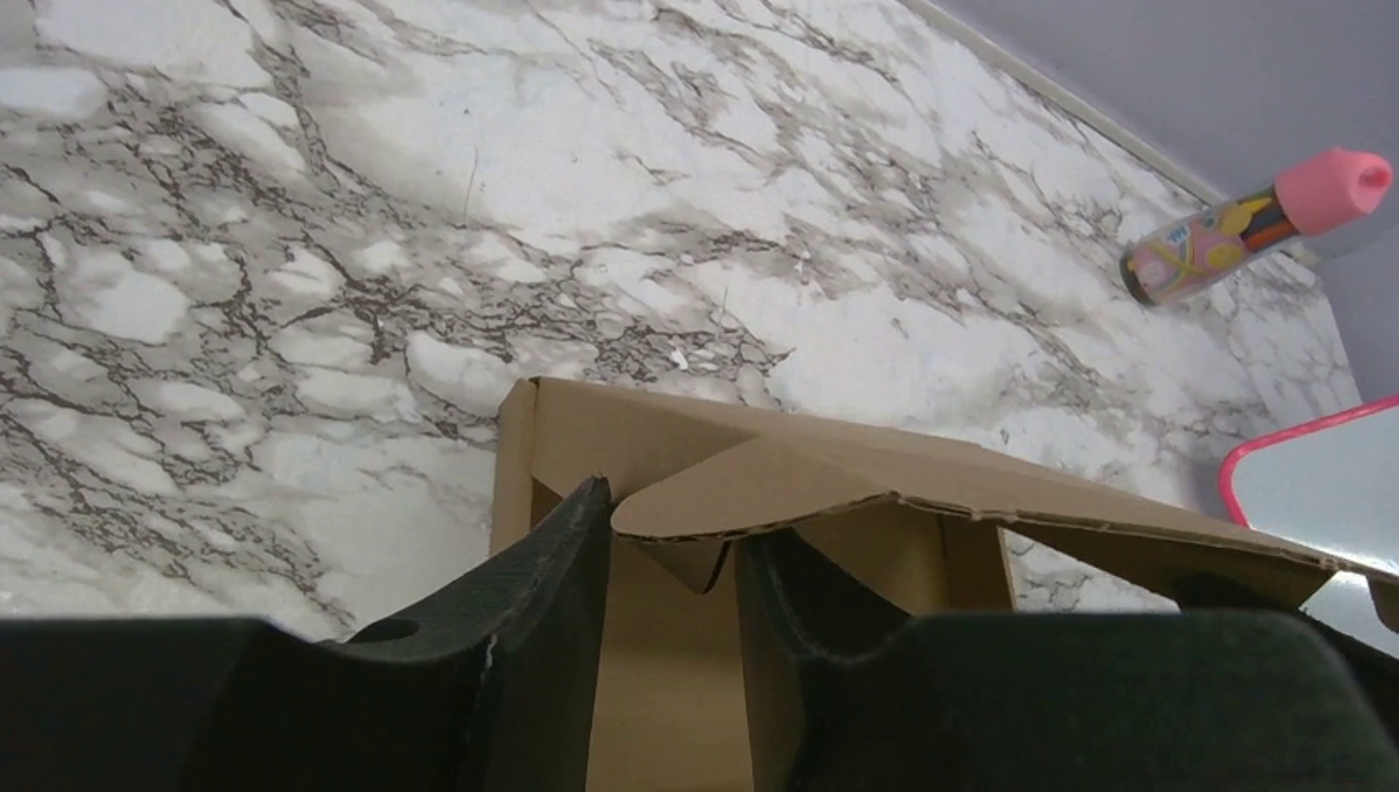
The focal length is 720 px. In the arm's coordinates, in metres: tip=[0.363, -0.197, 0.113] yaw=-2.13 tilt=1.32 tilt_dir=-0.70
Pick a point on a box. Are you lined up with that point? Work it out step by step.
Box: pixel (726, 471)
Going straight down, the gripper lands at: (528, 571)
Error right in the picture ≈ -0.005 m (measured parallel to the ground, though from here the point appears right of the landing spot)
Error up in the picture ≈ -0.004 m
Picture right, in the arm's axes = (cos(yaw), sin(yaw)) = (cos(-2.13), sin(-2.13)) = (-0.531, -0.848)
Picture up, in the arm's axes = (-sin(yaw), cos(yaw)) = (0.848, -0.531)
Move = error right * picture right + error up * picture up = -0.005 * (-0.531, -0.848) + (-0.004) * (0.848, -0.531) = (-0.001, 0.006) m
Goal = tip + move = (0.363, -0.197) + (-0.001, 0.006) = (0.362, -0.191) m
Distance to move = sqrt((-0.001)^2 + 0.006^2) = 0.006 m
Lined up (within 0.02 m)? 0.006 < 0.02, so yes
